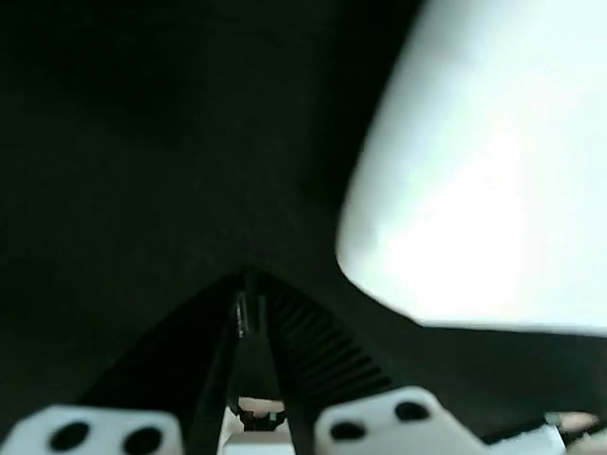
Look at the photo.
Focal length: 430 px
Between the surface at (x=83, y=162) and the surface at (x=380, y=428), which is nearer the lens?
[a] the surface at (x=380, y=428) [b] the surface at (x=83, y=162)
[a]
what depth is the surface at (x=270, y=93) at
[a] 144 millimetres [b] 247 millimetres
[a]
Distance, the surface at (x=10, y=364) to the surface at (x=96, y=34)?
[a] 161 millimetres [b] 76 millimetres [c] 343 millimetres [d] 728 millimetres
[a]
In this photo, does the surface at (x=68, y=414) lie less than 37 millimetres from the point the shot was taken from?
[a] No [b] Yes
[a]
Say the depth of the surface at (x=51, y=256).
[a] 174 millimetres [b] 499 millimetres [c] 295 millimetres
[a]
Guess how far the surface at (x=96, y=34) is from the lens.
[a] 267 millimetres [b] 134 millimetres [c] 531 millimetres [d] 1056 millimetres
[b]
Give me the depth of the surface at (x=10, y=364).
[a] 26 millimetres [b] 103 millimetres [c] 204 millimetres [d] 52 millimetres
[c]
